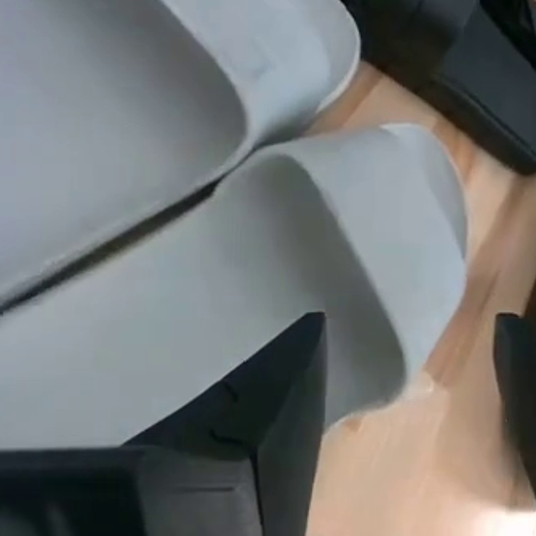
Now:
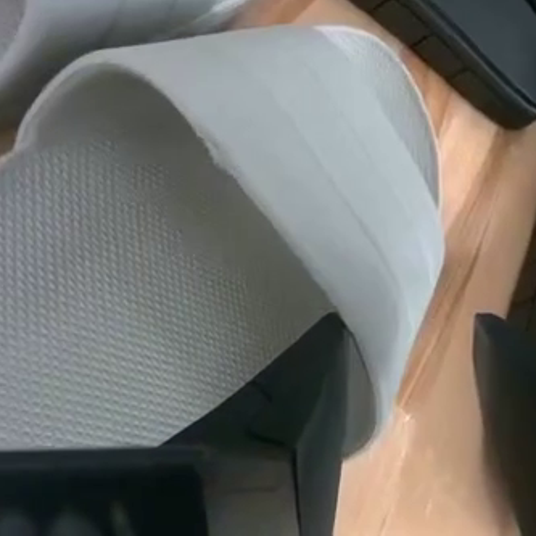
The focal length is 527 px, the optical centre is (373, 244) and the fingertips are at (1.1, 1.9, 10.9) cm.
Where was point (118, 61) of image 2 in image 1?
[286, 152]
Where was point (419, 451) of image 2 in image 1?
[451, 418]
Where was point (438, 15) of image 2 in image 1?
[466, 93]
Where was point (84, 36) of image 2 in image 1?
[271, 134]
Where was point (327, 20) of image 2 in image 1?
[388, 110]
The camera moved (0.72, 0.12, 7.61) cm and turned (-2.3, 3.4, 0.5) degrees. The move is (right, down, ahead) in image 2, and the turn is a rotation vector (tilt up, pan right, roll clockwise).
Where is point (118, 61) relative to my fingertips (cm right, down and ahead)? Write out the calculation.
Match in image 1: (286, 152)
Lens distortion: small
Corrected for the turn = (286, 152) rotated by (2.3, -3.4, -0.5) degrees = (252, 130)
Parallax in x = 252 - 118 = 134 px
Pixels from centre = 252 - 373 = -121 px
Depth = (focal length * move right - pixels from centre * move ahead) / parallax = (527 * 0.72 - (-121) * 7.61) / 134 = (379.44 - (-920.81)) / 134 = 1300.25 / 134 = 9.7 cm
Right of the camera = (x - centre x) * depth / focal length = (118 - 373) * 9.7 / 527 = -4.7 cm
Down from the camera = (y - centre y) * depth / focal length = (61 - 244) * 9.7 / 527 = -3.4 cm
Offset = (right, down, depth) - fingertips = (-4.7, -3.4, 9.7) - (1.1, 1.9, 10.9) = (-5.8, -5.3, -1.2) cm
Between the fingers? no
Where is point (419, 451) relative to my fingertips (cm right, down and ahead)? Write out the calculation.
Match in image 1: (451, 418)
Lens distortion: small
Corrected for the turn = (451, 418) rotated by (2.3, -3.4, -0.5) degrees = (420, 393)
Parallax in y = 393 - 451 = -58 px
Pixels from centre = 393 - 244 = 149 px
Depth = (focal length * move down - pixels from centre * move ahead) / parallax = (527 * 0.12 - 149 * 7.61) / (-58) = (63.24 - 1133.89) / (-58) = -1070.65 / (-58) = 18.5 cm
Right of the camera = (x - centre x) * depth / focal length = (419 - 373) * 18.5 / 527 = 1.6 cm
Down from the camera = (y - centre y) * depth / focal length = (451 - 244) * 18.5 / 527 = 7.3 cm
Offset = (right, down, depth) - fingertips = (1.6, 7.3, 18.5) - (1.1, 1.9, 10.9) = (0.5, 5.4, 7.6) cm
Between the fingers? no
